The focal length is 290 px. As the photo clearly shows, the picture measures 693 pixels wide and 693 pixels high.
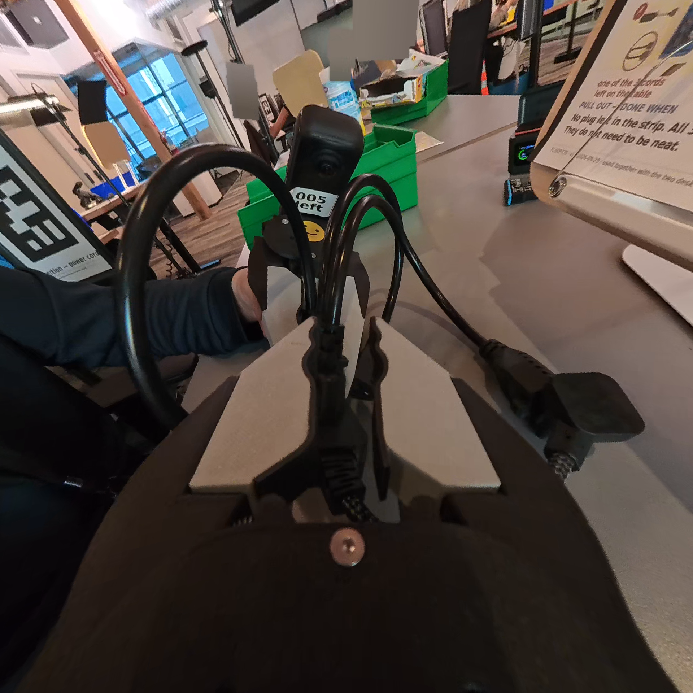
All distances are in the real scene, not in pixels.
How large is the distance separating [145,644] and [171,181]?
0.380 ft

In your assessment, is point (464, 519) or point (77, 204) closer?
point (464, 519)

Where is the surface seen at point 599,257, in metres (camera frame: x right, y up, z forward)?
(0.229, 0.081, 0.264)

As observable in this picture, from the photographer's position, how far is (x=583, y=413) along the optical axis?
13.4 centimetres

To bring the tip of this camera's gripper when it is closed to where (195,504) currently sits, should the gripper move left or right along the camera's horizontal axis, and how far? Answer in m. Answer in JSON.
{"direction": "left", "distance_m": 0.031}

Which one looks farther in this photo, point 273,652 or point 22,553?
point 22,553

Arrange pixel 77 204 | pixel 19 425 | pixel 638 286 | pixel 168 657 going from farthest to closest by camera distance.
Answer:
pixel 77 204, pixel 19 425, pixel 638 286, pixel 168 657

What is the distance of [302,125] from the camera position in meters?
0.177

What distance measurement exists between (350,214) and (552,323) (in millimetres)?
183

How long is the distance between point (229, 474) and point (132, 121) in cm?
612.6

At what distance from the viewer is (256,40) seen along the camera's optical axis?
196.81 inches

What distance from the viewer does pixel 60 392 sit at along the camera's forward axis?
0.345 metres

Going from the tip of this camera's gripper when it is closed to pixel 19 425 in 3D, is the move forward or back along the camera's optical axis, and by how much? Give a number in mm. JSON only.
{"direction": "forward", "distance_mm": 141}

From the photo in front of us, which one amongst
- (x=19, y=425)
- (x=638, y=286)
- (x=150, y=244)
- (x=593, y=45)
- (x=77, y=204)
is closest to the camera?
(x=150, y=244)

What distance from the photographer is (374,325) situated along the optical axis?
125 millimetres

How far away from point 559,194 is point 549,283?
0.316 feet

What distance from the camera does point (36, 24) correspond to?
3668 millimetres

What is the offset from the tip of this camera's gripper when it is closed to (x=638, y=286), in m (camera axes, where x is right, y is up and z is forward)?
(0.229, 0.033, 0.074)

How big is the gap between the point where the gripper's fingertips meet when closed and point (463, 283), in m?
0.198

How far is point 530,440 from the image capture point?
0.577ft

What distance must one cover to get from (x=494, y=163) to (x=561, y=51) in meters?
6.276

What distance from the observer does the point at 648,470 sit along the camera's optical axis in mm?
147

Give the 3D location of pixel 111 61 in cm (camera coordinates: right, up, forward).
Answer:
(-283.0, 342.5, 349.9)

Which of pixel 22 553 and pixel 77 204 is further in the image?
pixel 77 204

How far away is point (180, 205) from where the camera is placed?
4885 millimetres

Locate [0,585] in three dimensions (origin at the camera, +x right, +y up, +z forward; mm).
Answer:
(-290, -200, 244)

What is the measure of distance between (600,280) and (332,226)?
0.774 ft
